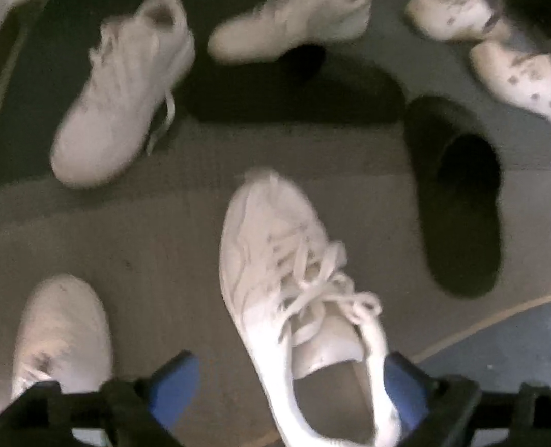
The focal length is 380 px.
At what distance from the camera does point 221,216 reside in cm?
39.6

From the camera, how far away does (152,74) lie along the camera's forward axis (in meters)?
0.411

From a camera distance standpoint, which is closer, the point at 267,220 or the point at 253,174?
the point at 267,220

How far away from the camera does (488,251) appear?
387 mm

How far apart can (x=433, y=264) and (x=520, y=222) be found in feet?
0.561

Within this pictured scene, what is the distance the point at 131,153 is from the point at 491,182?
0.431m

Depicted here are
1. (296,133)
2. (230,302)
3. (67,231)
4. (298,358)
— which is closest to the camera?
(298,358)

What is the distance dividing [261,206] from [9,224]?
0.313 meters

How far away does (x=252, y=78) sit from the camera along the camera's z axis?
18.99 inches

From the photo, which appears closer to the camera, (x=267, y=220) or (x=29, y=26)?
(x=267, y=220)

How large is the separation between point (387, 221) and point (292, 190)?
13.5cm

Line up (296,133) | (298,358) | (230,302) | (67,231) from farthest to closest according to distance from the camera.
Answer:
(296,133) → (67,231) → (230,302) → (298,358)

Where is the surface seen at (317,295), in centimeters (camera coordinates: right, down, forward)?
(3.0, 5.2, 26.4)

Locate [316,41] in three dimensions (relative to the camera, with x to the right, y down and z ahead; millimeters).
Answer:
(60, -292, 548)

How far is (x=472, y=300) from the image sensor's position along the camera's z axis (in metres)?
0.377

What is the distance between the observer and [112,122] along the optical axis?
0.374 metres

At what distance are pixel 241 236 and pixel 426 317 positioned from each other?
0.211m

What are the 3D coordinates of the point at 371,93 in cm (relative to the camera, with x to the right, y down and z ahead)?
(11.9, -16.9, 45.0)

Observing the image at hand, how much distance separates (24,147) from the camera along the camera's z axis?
420mm

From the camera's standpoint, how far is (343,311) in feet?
0.875

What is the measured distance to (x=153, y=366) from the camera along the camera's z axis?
322 mm

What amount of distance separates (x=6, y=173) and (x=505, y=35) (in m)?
0.922

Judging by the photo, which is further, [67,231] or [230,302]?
[67,231]
